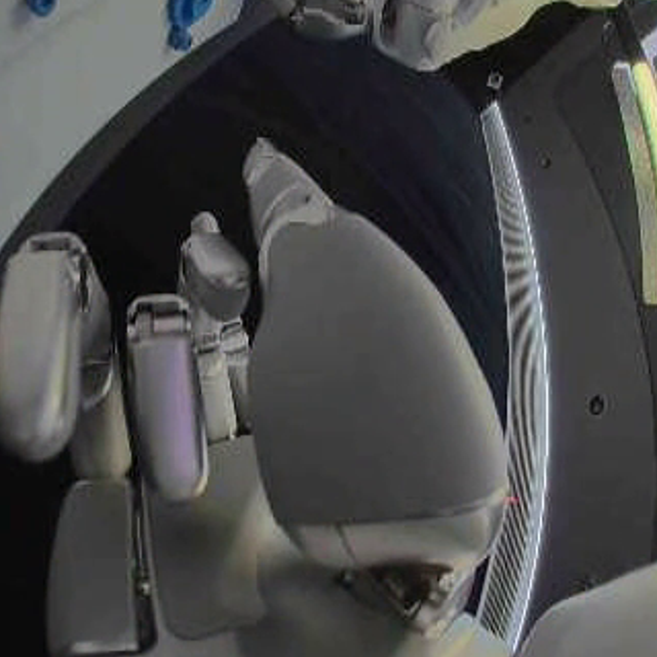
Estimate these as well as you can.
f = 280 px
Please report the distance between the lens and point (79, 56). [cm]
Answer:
9.4 cm.
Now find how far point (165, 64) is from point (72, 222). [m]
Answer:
0.171 m.
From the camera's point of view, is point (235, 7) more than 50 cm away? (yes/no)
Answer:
No.
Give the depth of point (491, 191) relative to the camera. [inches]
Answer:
72.7 in.
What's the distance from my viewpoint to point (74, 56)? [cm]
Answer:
9.0 cm.
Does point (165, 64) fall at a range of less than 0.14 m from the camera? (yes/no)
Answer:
No.
